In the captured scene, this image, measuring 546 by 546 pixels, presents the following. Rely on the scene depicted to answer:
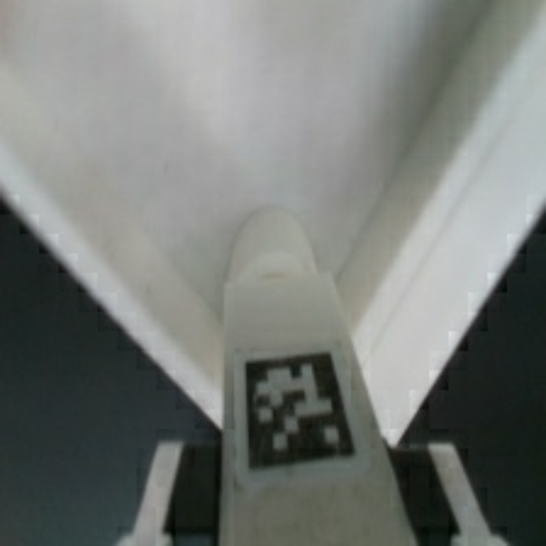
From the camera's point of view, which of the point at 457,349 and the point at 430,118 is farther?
the point at 457,349

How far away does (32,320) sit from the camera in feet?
0.473

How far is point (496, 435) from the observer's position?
0.169m

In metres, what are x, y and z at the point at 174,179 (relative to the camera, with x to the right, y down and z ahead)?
(-0.036, -0.018, 0.135)

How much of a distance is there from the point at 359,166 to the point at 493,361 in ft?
0.253

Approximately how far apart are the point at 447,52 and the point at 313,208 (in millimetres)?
54

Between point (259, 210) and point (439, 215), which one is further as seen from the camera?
point (259, 210)

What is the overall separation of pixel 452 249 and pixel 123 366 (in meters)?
0.121

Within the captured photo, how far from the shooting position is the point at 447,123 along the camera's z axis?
121 mm

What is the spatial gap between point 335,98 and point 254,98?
0.028 meters

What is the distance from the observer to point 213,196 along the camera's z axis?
5.43 inches

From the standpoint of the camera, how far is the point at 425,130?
131mm

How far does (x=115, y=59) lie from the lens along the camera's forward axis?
0.125 m

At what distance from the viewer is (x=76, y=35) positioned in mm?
123

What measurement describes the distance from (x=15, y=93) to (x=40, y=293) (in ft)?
0.136

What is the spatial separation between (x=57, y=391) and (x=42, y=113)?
0.061 m

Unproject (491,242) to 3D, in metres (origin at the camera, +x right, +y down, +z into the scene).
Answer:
(0.065, -0.004, 0.117)

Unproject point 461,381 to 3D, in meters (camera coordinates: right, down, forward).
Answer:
(0.077, 0.027, 0.162)

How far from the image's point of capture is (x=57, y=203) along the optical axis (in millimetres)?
114

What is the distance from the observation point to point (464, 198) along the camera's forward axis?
0.114 m
